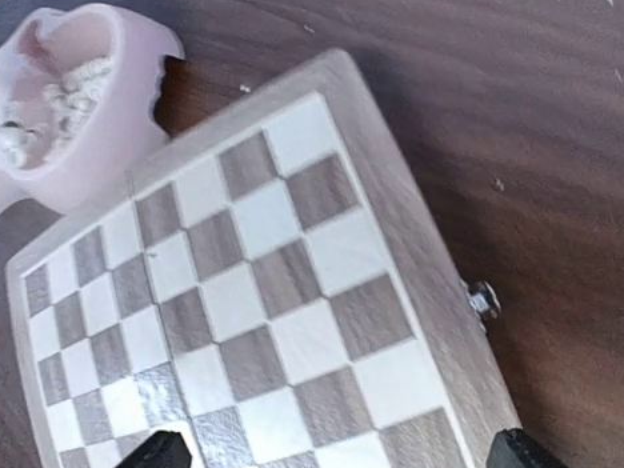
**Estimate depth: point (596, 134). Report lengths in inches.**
7.3 inches

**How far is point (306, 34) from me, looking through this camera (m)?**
0.259 meters

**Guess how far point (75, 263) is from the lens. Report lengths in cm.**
25.7 centimeters

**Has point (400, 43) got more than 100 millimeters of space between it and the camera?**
Yep

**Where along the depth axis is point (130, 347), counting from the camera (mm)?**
229 millimeters

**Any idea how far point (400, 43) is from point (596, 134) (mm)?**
117 millimeters

